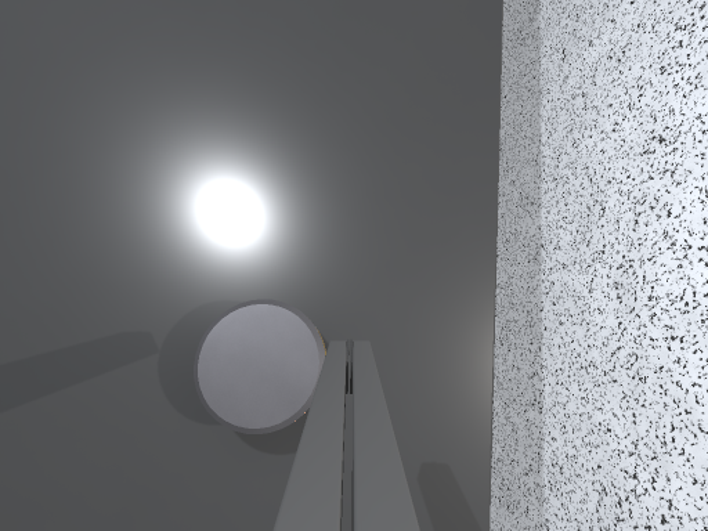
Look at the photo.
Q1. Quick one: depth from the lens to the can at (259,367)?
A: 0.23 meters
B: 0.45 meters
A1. A: 0.23 meters

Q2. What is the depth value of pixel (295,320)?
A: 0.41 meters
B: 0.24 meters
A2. B: 0.24 meters

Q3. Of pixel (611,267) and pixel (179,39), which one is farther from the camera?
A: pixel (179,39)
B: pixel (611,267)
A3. B: pixel (611,267)

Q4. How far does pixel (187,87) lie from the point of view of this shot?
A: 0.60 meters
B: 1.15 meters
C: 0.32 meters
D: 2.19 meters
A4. C: 0.32 meters

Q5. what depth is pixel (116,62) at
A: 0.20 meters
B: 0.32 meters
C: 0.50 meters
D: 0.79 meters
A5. B: 0.32 meters

